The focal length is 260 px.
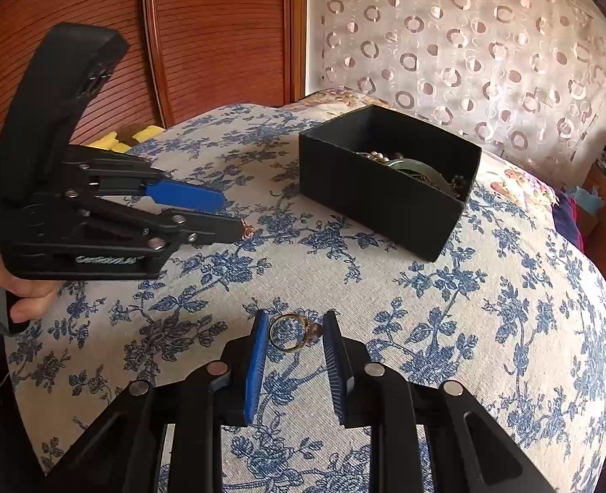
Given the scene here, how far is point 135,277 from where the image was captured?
0.313 feet

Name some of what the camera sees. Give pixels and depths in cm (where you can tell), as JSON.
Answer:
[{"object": "black open box", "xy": [381, 198], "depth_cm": 17.1}, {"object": "wooden sliding door", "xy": [131, 57]}, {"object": "stone", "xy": [315, 332], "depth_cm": 14.1}]

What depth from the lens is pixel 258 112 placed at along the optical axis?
14.97 inches

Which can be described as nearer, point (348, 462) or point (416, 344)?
point (348, 462)

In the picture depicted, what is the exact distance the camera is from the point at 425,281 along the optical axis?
6.50 inches

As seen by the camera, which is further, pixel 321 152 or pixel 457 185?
pixel 457 185

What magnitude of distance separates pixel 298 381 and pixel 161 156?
0.308 meters

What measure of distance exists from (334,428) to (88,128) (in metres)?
0.928

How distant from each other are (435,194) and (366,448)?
14.6 centimetres

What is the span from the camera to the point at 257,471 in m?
0.088

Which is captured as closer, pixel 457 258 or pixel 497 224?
pixel 457 258

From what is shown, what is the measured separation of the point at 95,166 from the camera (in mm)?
119

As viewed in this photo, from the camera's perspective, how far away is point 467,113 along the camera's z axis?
1.452 meters

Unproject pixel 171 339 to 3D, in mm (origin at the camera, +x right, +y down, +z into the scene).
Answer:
(-78, 55, 134)

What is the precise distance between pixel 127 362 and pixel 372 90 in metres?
2.248

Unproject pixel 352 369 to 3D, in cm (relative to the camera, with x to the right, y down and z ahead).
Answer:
(1.5, 3.7, 7.2)

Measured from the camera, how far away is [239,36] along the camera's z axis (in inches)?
31.29

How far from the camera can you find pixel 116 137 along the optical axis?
18.91 inches
